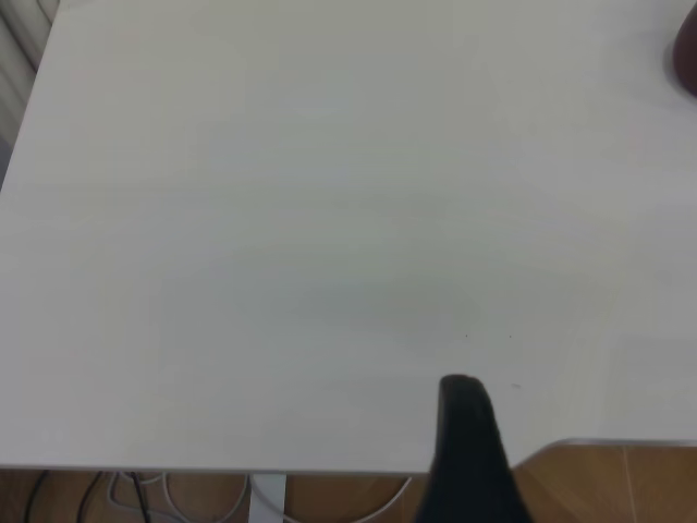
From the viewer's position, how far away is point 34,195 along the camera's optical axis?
0.559m

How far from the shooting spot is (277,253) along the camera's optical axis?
0.524m

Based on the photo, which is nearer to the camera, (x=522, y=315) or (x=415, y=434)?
(x=415, y=434)

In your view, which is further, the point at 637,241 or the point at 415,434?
the point at 637,241

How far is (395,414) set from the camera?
46.2cm

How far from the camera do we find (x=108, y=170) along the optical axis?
0.568 m

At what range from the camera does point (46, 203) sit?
1.821 feet

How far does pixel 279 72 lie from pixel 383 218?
0.597ft

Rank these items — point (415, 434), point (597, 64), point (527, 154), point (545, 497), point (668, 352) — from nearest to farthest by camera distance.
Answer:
point (415, 434), point (668, 352), point (527, 154), point (597, 64), point (545, 497)

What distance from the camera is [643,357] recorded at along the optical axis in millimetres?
473

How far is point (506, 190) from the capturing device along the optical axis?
542 millimetres

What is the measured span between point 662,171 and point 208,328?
0.380 m

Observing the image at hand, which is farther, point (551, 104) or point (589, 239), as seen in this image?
point (551, 104)

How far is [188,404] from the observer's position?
473 mm

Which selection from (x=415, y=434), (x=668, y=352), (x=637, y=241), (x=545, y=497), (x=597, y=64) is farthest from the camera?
(x=545, y=497)

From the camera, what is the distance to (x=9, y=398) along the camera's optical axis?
482 mm

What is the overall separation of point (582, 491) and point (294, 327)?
0.952 m

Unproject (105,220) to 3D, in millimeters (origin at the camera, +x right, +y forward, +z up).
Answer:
(-203, 545, 40)

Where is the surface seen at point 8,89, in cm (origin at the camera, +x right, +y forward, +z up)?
(-31.9, 61.9, 16.5)

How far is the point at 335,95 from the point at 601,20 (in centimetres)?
25.6

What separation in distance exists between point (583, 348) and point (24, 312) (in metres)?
0.415

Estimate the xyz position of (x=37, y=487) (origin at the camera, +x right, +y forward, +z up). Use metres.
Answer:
(-0.646, 1.368, -0.444)

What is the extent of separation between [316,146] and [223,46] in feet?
0.483
